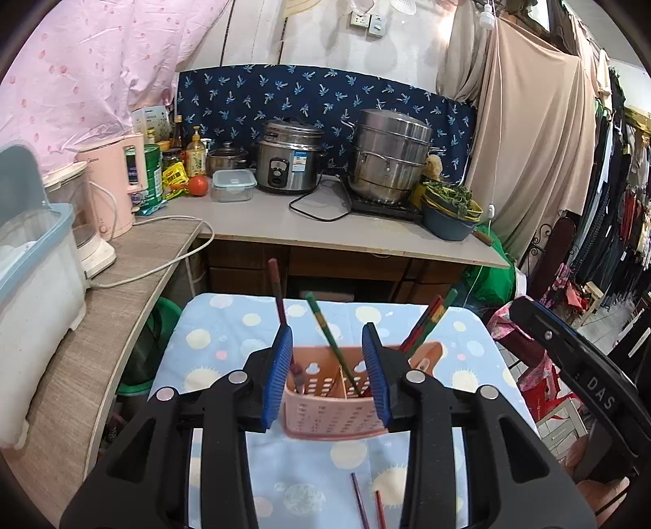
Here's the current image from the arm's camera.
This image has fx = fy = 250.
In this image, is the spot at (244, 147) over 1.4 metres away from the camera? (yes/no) No.
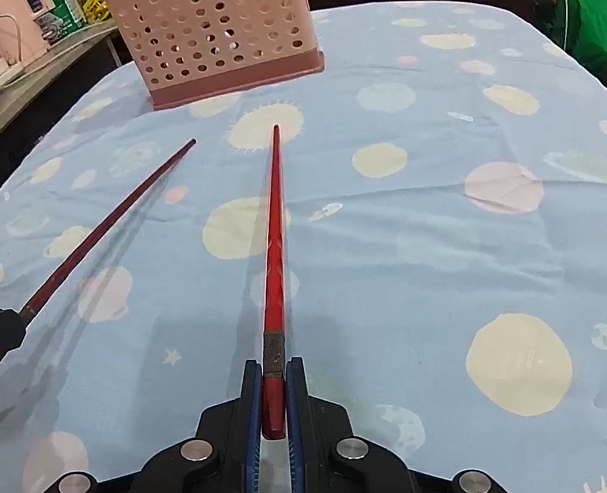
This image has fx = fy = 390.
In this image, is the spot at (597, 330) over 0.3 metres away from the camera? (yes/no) No.
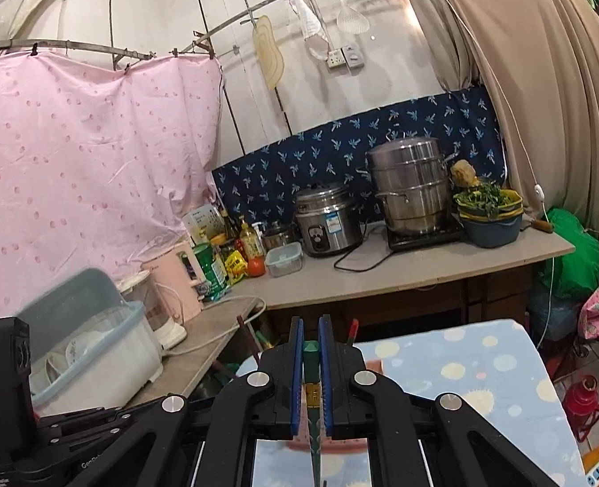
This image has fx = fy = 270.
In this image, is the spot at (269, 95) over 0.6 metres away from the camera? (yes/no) Yes.
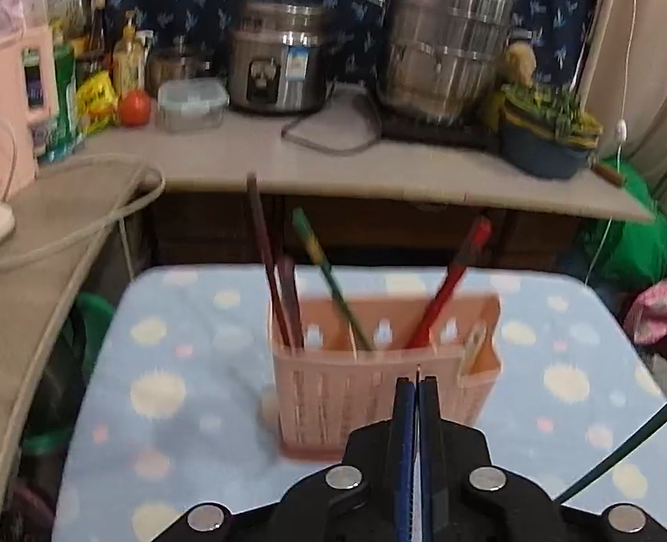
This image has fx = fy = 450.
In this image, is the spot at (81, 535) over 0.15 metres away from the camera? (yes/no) Yes.
